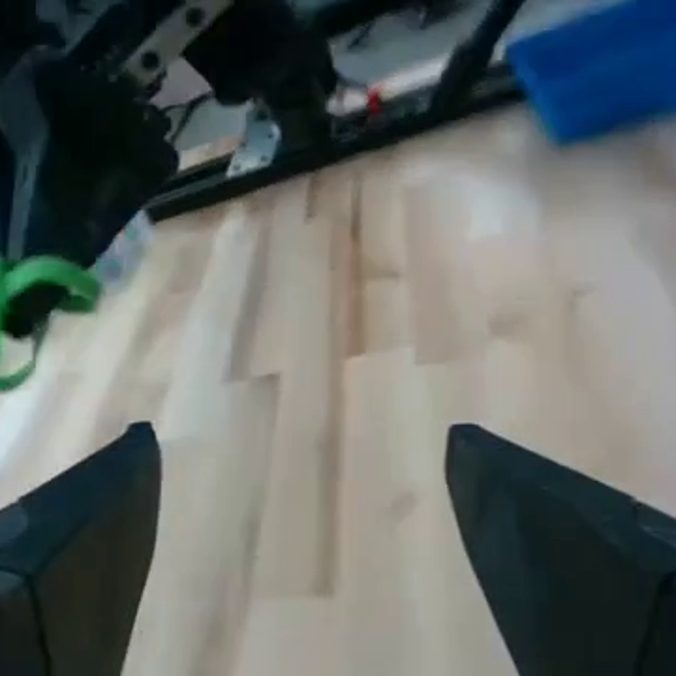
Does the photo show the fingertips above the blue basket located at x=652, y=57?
No.
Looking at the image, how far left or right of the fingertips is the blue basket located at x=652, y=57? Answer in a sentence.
For the fingers to line up with the blue basket located at x=652, y=57, the hand should shift 25.7 centimetres to the right.
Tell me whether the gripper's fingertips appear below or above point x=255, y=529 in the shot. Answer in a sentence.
The gripper's fingertips appear above point x=255, y=529 in the shot.
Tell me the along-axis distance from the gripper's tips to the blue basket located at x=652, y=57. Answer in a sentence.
In the pointing direction, the distance still to close between the jaws and the blue basket located at x=652, y=57 is 34.8 centimetres.
